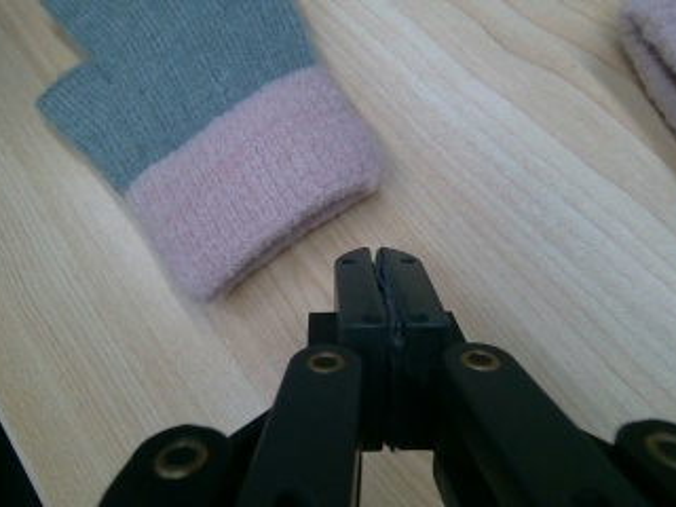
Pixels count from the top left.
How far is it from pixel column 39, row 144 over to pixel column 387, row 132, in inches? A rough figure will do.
Around 6 inches.
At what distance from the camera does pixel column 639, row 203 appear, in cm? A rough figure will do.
15 centimeters or so.
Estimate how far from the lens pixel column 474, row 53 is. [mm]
About 169 millimeters.
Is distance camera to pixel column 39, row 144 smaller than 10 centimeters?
Nope.
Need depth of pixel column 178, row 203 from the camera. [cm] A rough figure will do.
Close to 15 centimeters.
